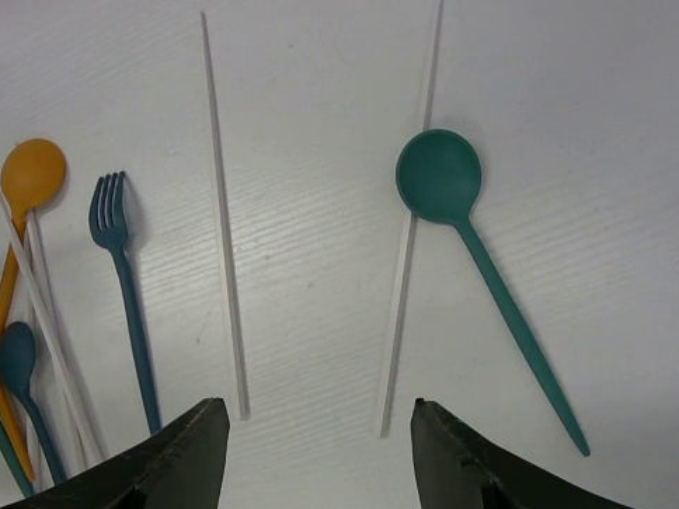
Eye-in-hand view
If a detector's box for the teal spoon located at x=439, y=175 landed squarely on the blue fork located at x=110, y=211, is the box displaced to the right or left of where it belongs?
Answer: Left
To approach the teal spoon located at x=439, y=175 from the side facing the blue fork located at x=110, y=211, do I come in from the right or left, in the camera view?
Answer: Left
